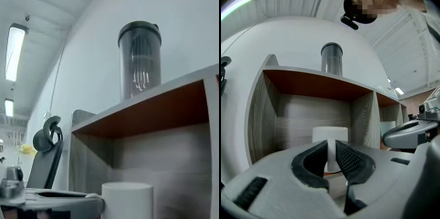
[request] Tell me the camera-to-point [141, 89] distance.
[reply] 8.8 in.
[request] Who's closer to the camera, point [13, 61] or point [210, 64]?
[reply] Point [210, 64].
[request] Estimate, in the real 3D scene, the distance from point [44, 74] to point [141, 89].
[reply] 111.2 in.
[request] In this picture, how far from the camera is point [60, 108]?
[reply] 39.6 in.
